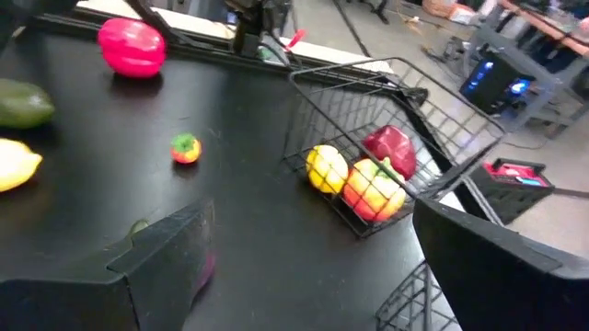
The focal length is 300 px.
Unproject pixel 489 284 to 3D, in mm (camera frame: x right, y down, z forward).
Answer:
(48, 29, 73)

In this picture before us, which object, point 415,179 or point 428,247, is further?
point 415,179

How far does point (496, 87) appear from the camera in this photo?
282.6 centimetres

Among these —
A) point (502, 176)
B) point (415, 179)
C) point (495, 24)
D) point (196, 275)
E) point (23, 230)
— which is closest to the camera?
point (196, 275)

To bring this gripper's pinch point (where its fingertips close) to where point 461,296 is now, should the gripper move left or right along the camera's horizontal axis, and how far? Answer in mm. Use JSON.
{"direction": "right", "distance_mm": 37}

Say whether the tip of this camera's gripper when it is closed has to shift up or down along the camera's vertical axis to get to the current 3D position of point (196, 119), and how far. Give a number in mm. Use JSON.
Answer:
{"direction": "up", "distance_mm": 84}

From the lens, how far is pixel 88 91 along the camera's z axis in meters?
0.416

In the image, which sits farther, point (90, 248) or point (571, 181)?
point (571, 181)

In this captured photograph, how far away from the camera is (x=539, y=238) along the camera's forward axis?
1.910 meters

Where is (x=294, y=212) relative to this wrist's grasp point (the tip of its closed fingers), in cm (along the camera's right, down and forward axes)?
(-0.9, 4.2, 27.0)

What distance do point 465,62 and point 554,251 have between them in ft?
13.598

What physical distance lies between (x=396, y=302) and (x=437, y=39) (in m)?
4.835

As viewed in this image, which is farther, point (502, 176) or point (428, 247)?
point (502, 176)

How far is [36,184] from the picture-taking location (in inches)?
11.94

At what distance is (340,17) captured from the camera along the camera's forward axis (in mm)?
3661

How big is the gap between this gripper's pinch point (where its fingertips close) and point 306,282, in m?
0.236

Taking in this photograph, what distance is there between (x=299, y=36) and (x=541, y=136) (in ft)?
11.385

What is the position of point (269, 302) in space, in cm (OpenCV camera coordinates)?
(-2.3, 13.5, 29.3)

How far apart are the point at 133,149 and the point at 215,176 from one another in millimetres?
105

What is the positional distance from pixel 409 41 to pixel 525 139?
1.796m

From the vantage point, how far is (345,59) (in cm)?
75.4

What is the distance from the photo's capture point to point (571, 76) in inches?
96.94

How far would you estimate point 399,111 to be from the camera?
0.656 metres

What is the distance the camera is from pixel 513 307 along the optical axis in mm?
67

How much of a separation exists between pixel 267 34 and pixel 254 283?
0.461m

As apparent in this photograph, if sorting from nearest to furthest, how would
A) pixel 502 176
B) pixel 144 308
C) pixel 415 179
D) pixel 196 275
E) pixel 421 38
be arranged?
pixel 144 308, pixel 196 275, pixel 415 179, pixel 502 176, pixel 421 38

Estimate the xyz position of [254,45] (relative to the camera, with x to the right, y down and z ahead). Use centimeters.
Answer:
(-7.1, -22.1, 55.9)
